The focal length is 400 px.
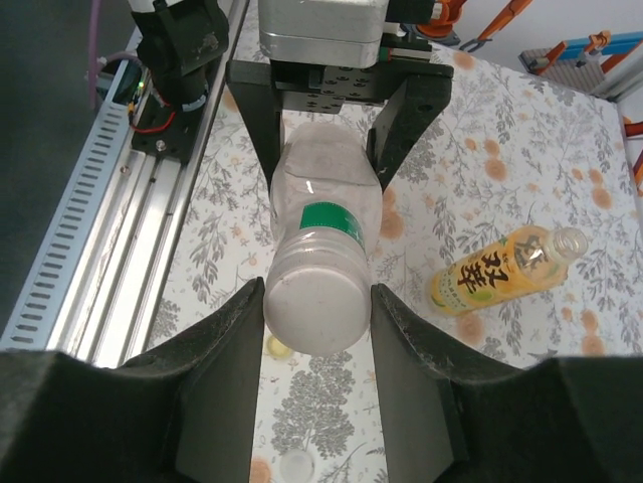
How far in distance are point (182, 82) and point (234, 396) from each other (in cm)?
44.6

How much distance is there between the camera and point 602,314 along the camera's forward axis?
574 mm

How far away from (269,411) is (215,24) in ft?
1.349

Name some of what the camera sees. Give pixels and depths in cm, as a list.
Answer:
- amber bottle (502, 270): 37.2 cm
- whitish cap (317, 313): 13.8 cm

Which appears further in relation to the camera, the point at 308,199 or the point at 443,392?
the point at 308,199

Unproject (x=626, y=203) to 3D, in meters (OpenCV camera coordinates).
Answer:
(0.519, -0.062, 0.670)

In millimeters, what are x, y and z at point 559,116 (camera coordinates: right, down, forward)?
(424, -222, 704)

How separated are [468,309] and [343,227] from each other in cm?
34.5

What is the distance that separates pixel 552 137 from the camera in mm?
680

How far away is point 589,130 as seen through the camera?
2.337 ft

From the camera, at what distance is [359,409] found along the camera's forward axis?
44.2 centimetres

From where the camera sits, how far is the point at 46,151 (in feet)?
1.491

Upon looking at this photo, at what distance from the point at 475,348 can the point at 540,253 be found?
20.4cm

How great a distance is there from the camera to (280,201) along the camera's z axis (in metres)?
0.203

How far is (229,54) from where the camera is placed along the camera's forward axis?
0.569 m

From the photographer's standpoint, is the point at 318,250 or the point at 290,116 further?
the point at 290,116

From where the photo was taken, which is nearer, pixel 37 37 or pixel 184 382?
pixel 184 382

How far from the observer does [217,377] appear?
7.9 cm
